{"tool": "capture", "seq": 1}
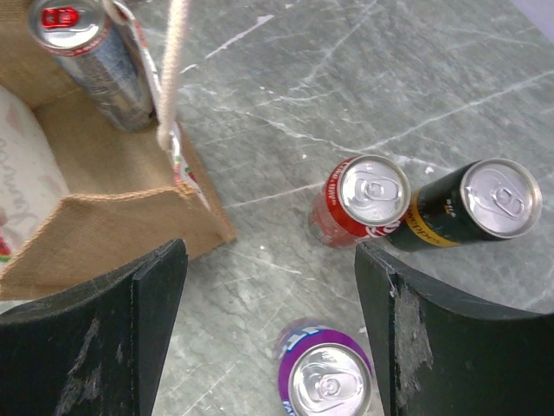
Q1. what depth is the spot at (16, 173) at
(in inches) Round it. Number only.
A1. 11

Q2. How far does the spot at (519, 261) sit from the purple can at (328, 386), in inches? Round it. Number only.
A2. 11

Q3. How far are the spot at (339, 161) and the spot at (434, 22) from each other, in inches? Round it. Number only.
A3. 9

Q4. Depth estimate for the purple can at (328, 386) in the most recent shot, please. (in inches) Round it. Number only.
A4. 8

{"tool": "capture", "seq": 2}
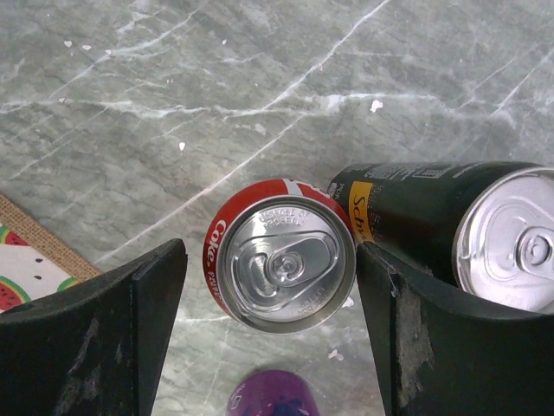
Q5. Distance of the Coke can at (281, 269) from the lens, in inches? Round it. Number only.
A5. 5

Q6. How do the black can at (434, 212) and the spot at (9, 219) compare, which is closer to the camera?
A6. black can at (434, 212)

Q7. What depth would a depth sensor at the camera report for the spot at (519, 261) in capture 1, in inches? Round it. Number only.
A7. 14

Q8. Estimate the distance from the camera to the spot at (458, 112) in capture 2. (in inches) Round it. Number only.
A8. 10

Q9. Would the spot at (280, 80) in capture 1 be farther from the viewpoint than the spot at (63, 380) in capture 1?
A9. yep

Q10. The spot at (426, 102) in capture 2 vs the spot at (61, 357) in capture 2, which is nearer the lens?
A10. spot at (61, 357) in capture 2

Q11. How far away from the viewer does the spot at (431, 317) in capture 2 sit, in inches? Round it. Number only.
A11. 3

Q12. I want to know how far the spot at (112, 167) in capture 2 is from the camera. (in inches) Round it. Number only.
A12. 9

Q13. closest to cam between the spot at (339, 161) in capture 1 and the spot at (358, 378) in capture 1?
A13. spot at (358, 378) in capture 1

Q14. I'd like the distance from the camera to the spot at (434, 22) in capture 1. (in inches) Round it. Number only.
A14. 17

